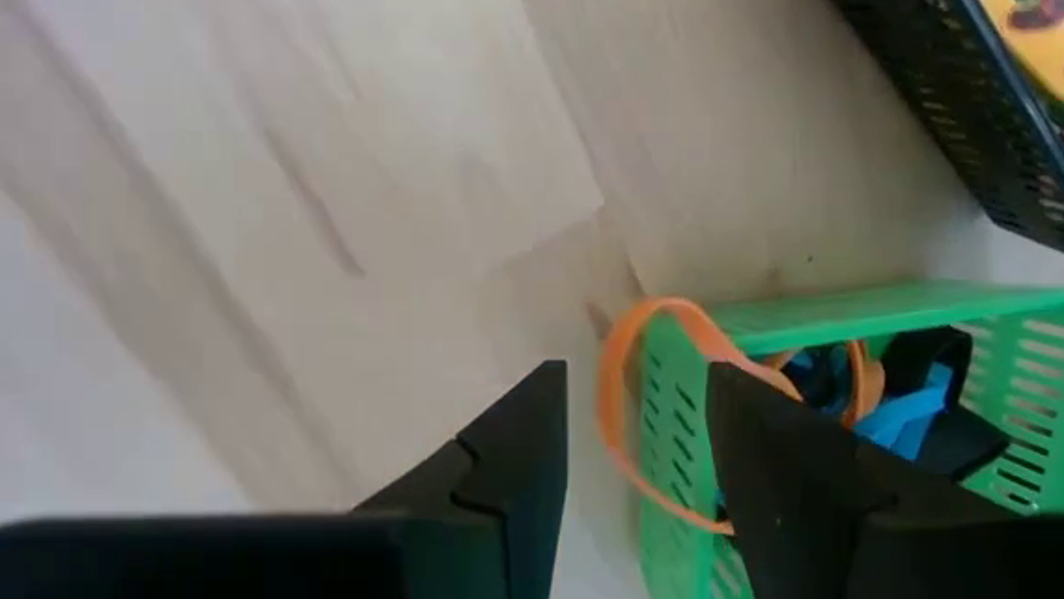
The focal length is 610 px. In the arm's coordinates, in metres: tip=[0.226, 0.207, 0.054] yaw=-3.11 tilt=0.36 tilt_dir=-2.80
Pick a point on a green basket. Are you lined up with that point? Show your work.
Green basket: at (1040, 353)
Spot straight below the gripper: (545, 294)
Error right in the image ≈ 0.162 m
Error up in the image ≈ -0.027 m
Image right, in the arm's axes = (cos(yaw), sin(yaw)) = (cos(-3.11), sin(-3.11)) = (-1.000, -0.032)
Image up, in the arm's axes = (-sin(yaw), cos(yaw)) = (0.032, -1.000)
Move = error right × image right + error up × image up = 0.162 × (-1.000, -0.032) + (-0.027) × (0.032, -1.000) = (-0.163, 0.022) m
Target = tip + move = (0.226, 0.207) + (-0.163, 0.022) = (0.063, 0.229) m
Length of the move = √((-0.163)² + 0.022²) = 0.164 m
Lined up (within 0.02 m)? 0.164 ≥ 0.02, so no
